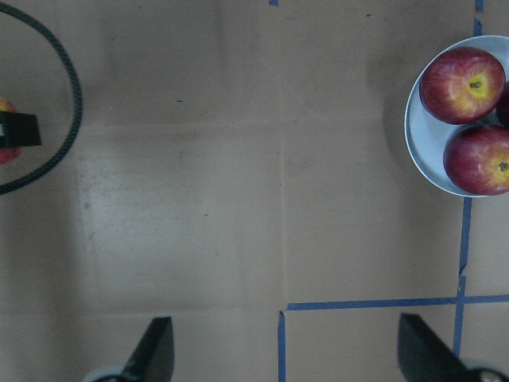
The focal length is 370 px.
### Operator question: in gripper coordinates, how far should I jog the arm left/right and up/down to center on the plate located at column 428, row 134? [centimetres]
Move the gripper 19.0 cm right and 9.3 cm up.

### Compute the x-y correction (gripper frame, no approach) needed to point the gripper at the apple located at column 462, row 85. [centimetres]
Shift 19.2 cm right and 13.9 cm up.

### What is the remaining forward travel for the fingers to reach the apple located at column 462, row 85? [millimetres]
Around 223 mm forward.

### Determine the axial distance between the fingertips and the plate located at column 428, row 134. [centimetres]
About 28.9 cm.

